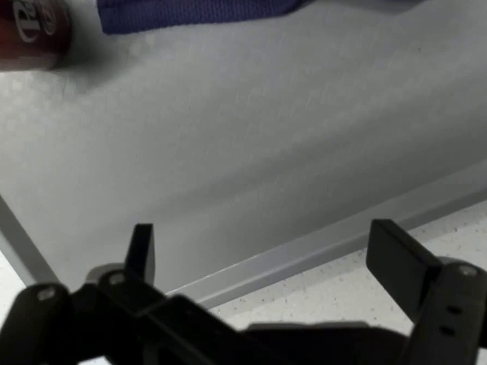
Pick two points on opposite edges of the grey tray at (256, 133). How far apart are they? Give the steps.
True size ~ 21.5 cm
Edge pixels: (210, 25), (210, 305)
Apparent size = 305 - 25 = 280 px
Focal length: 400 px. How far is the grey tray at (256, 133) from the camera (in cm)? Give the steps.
Depth = focal length * true size / apparent size = 400 * 21.5 / 280 = 30.7 cm
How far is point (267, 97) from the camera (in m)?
0.28
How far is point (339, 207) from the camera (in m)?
0.30
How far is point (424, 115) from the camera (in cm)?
27.6
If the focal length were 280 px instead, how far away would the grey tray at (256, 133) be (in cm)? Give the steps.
Depth = focal length * true size / apparent size = 280 * 21.5 / 280 = 21.5 cm
